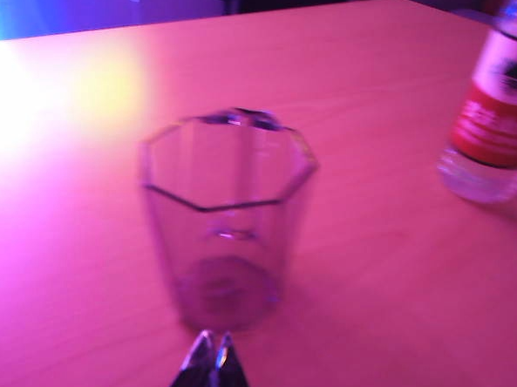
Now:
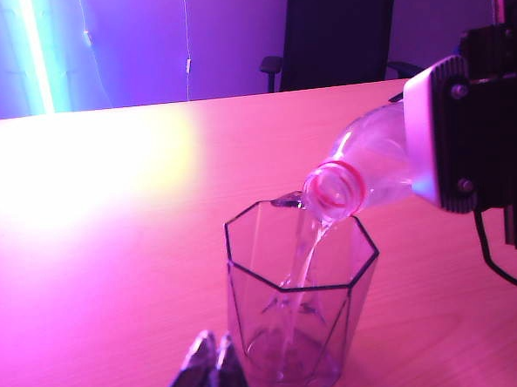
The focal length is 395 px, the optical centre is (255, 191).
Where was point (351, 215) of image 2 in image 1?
[286, 127]
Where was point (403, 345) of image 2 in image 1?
[346, 264]
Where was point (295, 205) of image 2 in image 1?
[229, 120]
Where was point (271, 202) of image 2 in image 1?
[202, 119]
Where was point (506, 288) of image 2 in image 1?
[450, 204]
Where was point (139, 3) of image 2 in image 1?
out of view
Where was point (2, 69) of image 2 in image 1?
out of view
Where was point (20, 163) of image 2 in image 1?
out of view
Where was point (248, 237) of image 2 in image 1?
[174, 160]
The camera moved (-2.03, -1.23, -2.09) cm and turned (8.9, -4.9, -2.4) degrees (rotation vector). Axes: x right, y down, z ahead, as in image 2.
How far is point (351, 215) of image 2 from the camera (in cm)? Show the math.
Match in image 1: (286, 127)
Lens distortion: small
Corrected for the turn = (286, 127) rotated by (-8.9, 4.9, 2.4) degrees = (321, 191)
Parallax in x = 321 - 351 = -30 px
Pixels from centre = 321 - 255 = 66 px
Depth = (focal length * move right - pixels from centre * move ahead) / parallax = (395 * (-2.03) - 66 * (-2.09)) / (-30) = (-801.85 - (-137.94)) / (-30) = -663.91 / (-30) = 22.1 cm
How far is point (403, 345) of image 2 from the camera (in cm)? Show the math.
Match in image 1: (346, 264)
Lens distortion: small
Corrected for the turn = (346, 264) rotated by (-8.9, 4.9, 2.4) degrees = (383, 337)
Parallax in x = 383 - 403 = -20 px
Pixels from centre = 383 - 255 = 128 px
Depth = (focal length * move right - pixels from centre * move ahead) / parallax = (395 * (-2.03) - 128 * (-2.09)) / (-20) = (-801.85 - (-267.52)) / (-20) = -534.33 / (-20) = 26.7 cm
